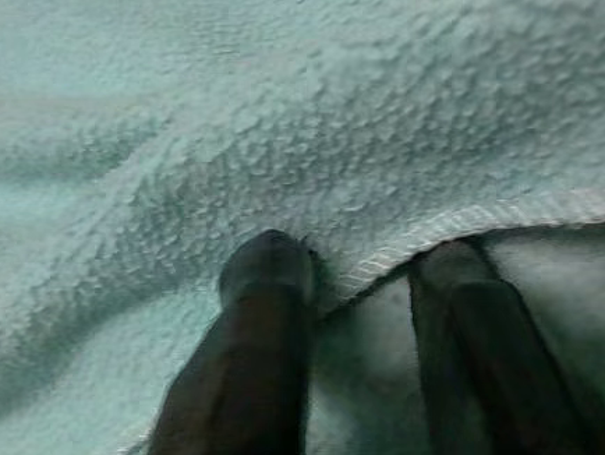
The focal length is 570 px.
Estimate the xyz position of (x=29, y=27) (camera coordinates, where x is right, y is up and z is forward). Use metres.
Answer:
(-0.068, 0.050, 0.144)

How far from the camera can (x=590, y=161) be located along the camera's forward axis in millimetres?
74

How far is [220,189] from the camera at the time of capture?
0.09 metres

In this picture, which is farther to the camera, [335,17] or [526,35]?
[335,17]

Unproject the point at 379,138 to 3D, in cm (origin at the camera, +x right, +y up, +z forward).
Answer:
(1.1, 1.2, 7.8)

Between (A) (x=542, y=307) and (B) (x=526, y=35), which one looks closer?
(B) (x=526, y=35)

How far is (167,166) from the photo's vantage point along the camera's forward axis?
0.09 metres

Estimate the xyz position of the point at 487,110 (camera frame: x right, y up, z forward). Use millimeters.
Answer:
(24, 15, 72)

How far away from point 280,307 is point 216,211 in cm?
2.5

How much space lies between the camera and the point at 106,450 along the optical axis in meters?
0.11

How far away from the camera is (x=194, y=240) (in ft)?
0.31

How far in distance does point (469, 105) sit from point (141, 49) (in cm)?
7.7

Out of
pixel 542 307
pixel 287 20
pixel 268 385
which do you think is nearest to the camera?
pixel 268 385

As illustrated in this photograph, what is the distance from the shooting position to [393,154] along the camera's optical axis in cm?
8.0

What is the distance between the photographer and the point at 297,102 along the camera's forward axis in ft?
0.26

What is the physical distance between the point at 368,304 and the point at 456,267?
0.02 meters

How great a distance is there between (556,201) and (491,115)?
0.057 feet

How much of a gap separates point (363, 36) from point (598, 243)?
46mm

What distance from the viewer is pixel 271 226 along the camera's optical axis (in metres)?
0.09

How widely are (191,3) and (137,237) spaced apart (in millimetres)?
56

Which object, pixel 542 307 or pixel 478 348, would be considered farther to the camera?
pixel 542 307

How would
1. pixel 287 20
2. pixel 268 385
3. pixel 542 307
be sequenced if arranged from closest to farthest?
pixel 268 385 < pixel 542 307 < pixel 287 20

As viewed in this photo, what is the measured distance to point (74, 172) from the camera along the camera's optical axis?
0.12 meters
